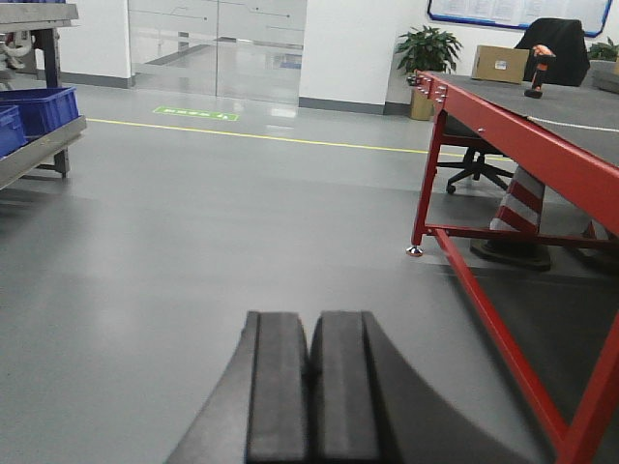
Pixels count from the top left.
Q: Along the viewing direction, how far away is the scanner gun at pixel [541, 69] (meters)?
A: 1.847 meters
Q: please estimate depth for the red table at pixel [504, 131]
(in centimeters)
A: 138.6 centimeters
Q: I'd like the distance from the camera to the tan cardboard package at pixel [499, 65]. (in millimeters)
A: 2221 millimeters
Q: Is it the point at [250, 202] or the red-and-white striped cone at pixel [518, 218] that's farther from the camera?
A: The point at [250, 202]
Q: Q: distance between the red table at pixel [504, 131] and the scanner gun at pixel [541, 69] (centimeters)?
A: 64.8 centimeters
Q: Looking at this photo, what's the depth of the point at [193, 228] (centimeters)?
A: 221.5 centimeters
